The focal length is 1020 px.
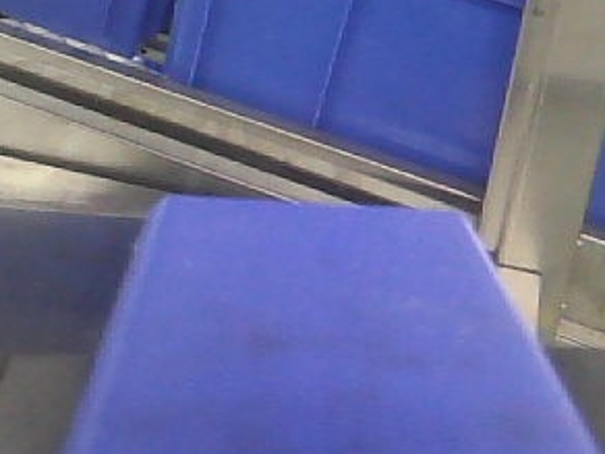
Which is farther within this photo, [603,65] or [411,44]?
[411,44]

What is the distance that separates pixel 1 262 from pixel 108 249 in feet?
0.211

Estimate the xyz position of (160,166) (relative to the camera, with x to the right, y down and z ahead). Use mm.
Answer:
(-100, -43, 721)

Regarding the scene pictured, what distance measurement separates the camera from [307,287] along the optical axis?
0.324 ft

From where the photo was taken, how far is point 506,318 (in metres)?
0.096

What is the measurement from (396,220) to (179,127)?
2.100 ft

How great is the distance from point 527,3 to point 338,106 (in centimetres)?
17.1

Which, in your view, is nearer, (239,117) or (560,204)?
(560,204)

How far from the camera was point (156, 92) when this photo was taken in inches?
28.95

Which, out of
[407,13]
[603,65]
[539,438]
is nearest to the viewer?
[539,438]

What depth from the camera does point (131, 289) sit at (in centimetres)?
9.9

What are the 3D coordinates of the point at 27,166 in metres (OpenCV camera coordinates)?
(-0.191, -0.042, 0.714)

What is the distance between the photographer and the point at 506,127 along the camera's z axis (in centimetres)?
64.7

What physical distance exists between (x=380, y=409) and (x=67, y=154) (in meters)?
0.675

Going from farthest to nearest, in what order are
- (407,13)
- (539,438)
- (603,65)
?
(407,13), (603,65), (539,438)

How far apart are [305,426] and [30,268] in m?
0.535

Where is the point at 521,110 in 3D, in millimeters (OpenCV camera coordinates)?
(138, -73, 640)

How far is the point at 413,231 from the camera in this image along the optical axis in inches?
4.36

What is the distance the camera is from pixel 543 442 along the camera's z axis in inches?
3.11

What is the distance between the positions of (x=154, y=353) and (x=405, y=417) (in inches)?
0.86

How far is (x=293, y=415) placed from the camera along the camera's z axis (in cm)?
8.1

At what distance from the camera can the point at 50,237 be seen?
629 mm

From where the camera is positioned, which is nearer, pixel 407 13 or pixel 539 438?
pixel 539 438
